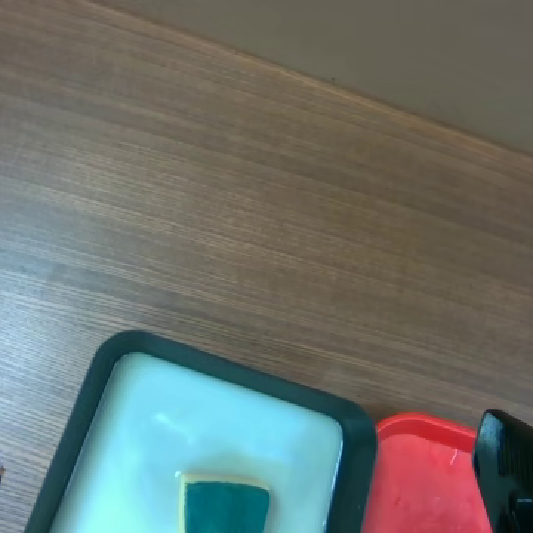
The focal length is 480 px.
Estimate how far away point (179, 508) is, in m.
0.310
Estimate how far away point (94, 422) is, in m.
0.321
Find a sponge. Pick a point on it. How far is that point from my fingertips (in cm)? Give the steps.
Where the fingertips would meet: at (231, 437), depth: about 9.5 cm
Sponge: at (224, 502), depth: about 28.8 cm
Forward = object depth - fingertip depth = 28.8 - 9.5 = 19.3 cm
Right of the fingertips: about -0.7 cm
Down from the fingertips: about 10.8 cm
Total distance = sqrt(forward^2 + right^2 + down^2) = sqrt(19.3^2 + (-0.7)^2 + 10.8^2) = 22.1 cm
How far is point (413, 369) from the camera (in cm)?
36.6
